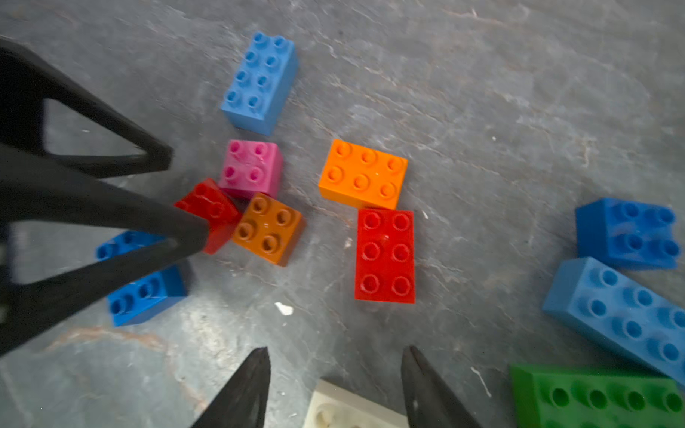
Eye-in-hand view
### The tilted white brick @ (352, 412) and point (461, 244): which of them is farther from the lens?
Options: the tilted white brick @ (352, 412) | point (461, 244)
point (461, 244)

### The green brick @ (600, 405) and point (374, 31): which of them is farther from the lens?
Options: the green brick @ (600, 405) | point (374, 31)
point (374, 31)

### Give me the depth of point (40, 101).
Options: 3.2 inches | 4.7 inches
4.7 inches

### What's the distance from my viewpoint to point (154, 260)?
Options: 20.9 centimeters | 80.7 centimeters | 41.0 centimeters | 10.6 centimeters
10.6 centimeters

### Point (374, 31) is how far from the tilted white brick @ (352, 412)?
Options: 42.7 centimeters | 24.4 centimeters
24.4 centimeters

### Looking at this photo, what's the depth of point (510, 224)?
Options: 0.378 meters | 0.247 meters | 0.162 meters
0.162 meters

